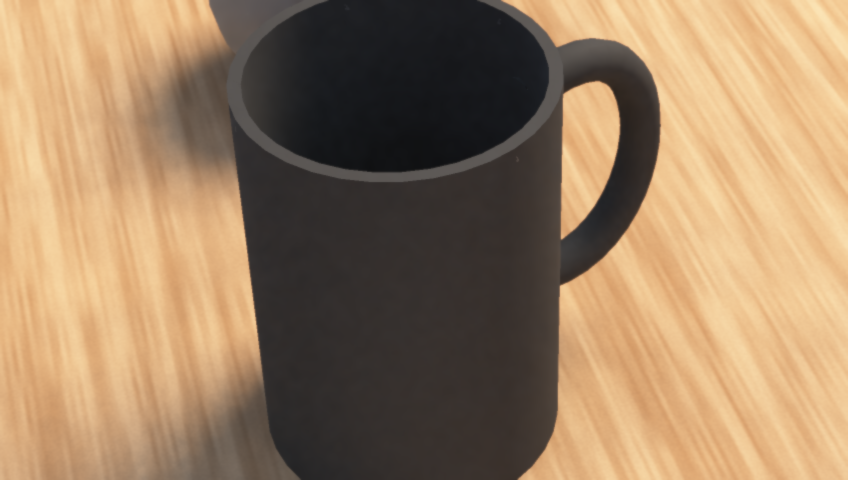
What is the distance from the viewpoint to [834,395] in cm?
46.7

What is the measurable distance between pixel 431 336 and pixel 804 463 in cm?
10.3

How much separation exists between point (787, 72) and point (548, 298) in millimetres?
173

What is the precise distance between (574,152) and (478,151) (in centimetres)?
9.4

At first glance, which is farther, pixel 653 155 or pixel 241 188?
pixel 653 155

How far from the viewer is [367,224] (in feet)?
1.264

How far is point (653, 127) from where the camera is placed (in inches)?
17.88

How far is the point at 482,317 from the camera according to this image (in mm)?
408

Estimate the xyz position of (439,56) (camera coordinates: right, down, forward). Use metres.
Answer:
(0.004, -0.042, 0.439)

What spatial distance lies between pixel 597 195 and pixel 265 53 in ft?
0.453

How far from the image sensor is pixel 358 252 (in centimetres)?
39.1

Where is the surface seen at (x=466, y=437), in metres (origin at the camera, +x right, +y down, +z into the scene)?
(0.009, 0.044, 0.429)

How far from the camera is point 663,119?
551mm

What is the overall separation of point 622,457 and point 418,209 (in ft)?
0.339

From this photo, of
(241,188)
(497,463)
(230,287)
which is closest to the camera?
(241,188)

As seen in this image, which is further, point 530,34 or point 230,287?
point 230,287

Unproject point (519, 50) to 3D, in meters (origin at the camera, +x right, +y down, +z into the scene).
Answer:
(0.021, -0.042, 0.422)

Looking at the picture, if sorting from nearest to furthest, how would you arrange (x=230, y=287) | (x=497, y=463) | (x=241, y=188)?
(x=241, y=188) → (x=497, y=463) → (x=230, y=287)

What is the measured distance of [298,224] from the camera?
1.289 ft

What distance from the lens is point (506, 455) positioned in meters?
0.441

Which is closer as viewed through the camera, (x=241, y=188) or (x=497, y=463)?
(x=241, y=188)

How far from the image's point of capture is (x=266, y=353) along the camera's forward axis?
1.433ft

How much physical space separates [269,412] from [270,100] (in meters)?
0.077
